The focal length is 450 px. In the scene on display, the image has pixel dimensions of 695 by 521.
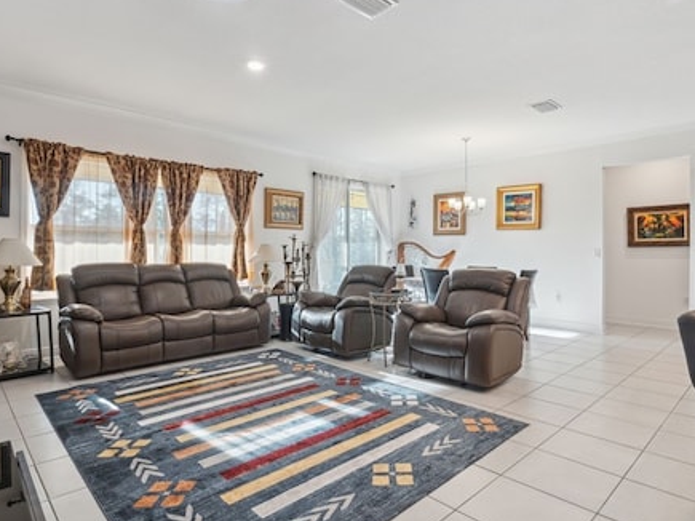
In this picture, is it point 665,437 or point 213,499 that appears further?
point 665,437

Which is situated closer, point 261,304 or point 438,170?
point 261,304

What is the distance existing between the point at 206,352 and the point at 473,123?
4011 millimetres

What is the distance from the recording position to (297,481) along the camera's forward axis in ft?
7.55

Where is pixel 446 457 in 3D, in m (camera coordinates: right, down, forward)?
(0.55, 1.10, 2.58)

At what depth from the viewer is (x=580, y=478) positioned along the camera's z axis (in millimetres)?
2372

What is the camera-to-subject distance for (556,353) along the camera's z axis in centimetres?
508

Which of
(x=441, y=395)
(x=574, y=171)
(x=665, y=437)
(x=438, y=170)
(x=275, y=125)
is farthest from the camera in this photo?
(x=438, y=170)

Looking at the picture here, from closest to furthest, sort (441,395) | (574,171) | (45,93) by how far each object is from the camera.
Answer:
(441,395)
(45,93)
(574,171)

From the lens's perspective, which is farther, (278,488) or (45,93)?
(45,93)

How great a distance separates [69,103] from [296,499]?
4.51 metres

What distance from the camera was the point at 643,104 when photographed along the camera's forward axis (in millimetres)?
4668

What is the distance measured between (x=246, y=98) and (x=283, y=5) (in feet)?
6.15

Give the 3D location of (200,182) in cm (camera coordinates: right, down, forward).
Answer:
(-187, -99, 561)

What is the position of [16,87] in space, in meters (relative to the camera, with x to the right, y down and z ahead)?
(-3.16, -1.66, 4.13)

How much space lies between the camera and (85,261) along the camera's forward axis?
4786 millimetres

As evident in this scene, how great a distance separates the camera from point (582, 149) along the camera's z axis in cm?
636

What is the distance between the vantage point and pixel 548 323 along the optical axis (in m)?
6.78

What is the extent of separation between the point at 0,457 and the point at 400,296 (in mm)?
3829

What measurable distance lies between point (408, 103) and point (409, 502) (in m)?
3.73

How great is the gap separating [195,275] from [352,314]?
194 cm

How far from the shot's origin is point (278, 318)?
5.88 m

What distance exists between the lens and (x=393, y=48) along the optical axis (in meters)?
3.31
